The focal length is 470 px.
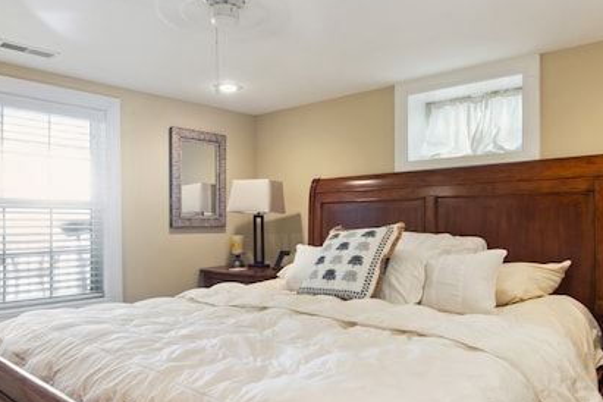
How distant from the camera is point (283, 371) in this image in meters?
1.25

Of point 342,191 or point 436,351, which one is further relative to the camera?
point 342,191

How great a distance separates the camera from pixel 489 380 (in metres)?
1.19

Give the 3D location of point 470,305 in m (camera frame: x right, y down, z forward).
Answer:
(0.81, 0.50, 2.17)

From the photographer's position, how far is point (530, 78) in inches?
114

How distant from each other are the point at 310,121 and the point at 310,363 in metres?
3.07

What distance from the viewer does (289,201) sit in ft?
14.1

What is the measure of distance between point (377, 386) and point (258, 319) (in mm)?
905

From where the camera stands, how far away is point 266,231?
14.5 ft

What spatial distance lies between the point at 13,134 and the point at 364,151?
2458mm

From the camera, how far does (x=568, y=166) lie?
2.66 meters

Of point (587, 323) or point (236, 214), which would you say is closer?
point (587, 323)

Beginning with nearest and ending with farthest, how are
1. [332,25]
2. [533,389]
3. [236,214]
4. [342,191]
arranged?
[533,389] < [332,25] < [342,191] < [236,214]

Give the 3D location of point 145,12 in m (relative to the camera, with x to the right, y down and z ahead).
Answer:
(-0.76, -0.92, 2.40)

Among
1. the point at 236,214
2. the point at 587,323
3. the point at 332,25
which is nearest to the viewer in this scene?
the point at 587,323

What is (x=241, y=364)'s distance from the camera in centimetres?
130

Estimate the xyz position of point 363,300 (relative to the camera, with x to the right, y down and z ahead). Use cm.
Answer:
(30, 48, 220)

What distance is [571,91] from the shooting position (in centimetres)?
275

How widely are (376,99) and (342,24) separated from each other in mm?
1242

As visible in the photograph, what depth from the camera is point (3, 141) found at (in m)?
3.16

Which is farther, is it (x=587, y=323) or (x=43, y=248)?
(x=43, y=248)

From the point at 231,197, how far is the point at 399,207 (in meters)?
1.45

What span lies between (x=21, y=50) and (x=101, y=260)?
1.49 meters
